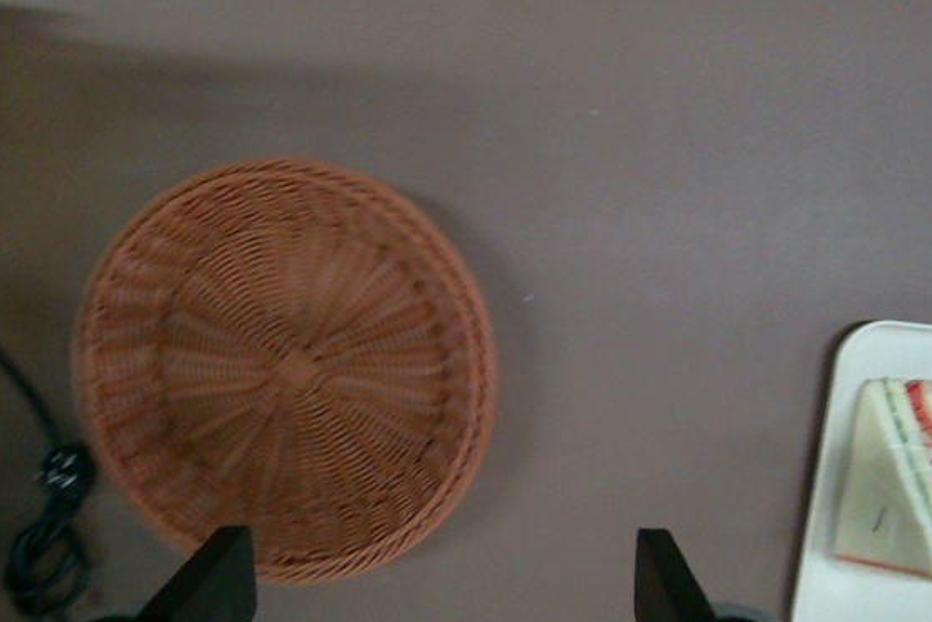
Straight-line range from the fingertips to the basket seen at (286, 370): 35.0 centimeters.
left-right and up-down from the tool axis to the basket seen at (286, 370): 14.3 centimeters to the left, 3.1 centimeters down.
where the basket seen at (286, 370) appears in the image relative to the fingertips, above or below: Above.
